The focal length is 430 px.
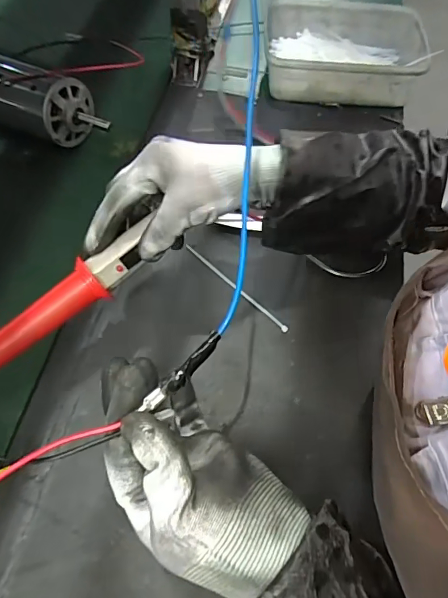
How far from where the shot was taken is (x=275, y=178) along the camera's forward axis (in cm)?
33.7

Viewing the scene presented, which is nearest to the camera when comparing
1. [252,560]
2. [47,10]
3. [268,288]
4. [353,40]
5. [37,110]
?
[252,560]

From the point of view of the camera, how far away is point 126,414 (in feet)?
0.835

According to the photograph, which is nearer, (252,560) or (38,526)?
(252,560)

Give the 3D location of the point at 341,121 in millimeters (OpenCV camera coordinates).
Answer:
(169, -254, 593)

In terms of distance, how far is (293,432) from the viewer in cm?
39.4

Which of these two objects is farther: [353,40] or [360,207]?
[353,40]

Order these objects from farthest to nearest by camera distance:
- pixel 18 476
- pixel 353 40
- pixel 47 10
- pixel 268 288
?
pixel 47 10 → pixel 353 40 → pixel 268 288 → pixel 18 476

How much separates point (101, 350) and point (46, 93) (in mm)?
310

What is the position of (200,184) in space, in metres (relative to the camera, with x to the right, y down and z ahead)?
(-0.016, -0.086, 0.322)

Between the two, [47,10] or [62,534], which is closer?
[62,534]

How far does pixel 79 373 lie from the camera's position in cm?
42.4

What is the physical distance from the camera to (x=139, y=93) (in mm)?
614

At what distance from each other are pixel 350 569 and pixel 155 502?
0.369ft

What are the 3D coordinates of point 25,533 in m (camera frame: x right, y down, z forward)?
(-0.153, 0.183, 0.362)

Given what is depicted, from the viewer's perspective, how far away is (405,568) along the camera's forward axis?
0.729 feet

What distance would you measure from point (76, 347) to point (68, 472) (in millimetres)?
113

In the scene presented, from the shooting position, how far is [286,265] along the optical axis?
47.0 cm

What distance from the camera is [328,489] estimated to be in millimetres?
369

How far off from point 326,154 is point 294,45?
41.1 cm

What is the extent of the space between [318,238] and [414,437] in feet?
0.703

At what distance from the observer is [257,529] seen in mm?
233

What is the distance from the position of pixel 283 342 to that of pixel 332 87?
1.224 feet
